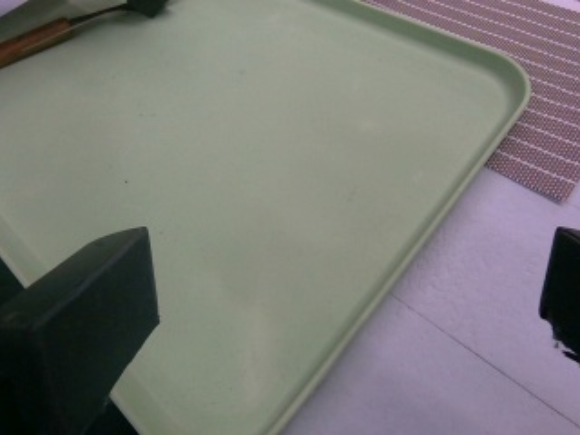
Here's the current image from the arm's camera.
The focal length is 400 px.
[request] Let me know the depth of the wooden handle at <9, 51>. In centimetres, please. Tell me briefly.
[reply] About 31.1 centimeters from the camera.
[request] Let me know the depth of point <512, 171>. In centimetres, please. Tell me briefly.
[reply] About 19.9 centimeters from the camera.
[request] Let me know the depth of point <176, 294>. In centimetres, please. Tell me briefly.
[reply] About 19.3 centimeters from the camera.
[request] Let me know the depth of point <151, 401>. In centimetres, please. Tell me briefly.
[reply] About 16.8 centimeters from the camera.
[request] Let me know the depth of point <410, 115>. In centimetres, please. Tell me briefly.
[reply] About 22.6 centimeters from the camera.
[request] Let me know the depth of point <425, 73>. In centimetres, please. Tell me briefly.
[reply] About 24.0 centimeters from the camera.
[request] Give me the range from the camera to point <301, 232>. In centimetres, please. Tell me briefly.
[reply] It's about 19.9 centimeters away.
